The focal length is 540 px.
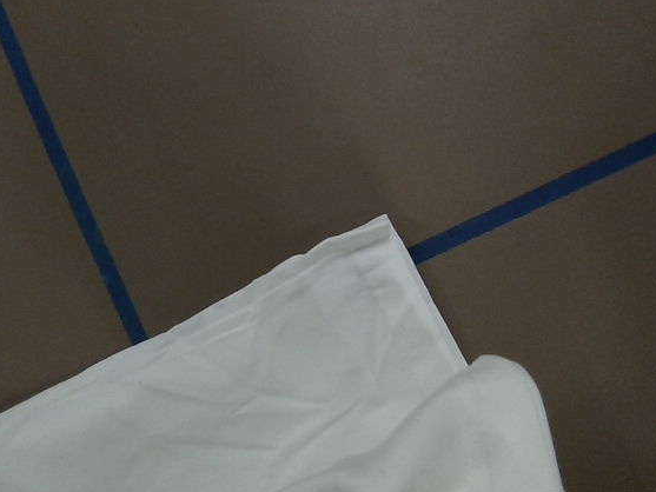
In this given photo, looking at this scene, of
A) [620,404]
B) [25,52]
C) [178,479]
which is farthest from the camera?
[25,52]

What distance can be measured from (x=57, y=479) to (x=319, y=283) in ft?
0.592

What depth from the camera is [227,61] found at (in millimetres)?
303

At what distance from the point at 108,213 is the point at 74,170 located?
0.109 feet

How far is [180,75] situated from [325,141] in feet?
0.299

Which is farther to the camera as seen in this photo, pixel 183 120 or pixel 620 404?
pixel 183 120

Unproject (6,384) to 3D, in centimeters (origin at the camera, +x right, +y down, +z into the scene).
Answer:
(-18.2, 7.8, 30.9)

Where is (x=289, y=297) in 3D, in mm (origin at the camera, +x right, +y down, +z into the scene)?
(-20, 27, 286)

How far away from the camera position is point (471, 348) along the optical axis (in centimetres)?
27.7

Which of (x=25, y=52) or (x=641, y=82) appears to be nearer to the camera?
(x=641, y=82)

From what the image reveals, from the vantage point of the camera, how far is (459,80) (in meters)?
0.286

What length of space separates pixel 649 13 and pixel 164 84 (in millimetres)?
260

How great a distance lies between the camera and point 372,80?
292mm

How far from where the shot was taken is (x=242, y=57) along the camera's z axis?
30.2 cm

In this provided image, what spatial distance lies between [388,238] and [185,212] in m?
0.112

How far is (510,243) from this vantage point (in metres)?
0.279

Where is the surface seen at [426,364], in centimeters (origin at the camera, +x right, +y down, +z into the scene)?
(5.0, 6.0, 27.7)

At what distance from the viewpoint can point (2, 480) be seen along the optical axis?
11.80 inches

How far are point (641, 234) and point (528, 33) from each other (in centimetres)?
11.8

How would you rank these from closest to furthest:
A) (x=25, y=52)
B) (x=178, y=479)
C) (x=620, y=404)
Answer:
(x=620, y=404) → (x=178, y=479) → (x=25, y=52)

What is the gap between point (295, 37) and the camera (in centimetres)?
29.9

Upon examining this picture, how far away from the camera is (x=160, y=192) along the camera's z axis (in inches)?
11.95
